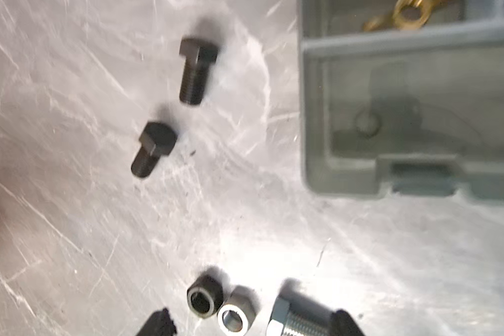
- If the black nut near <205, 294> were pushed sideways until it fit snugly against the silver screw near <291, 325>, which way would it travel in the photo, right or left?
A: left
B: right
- B: right
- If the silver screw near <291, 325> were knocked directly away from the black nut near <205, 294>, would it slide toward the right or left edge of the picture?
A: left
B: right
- B: right
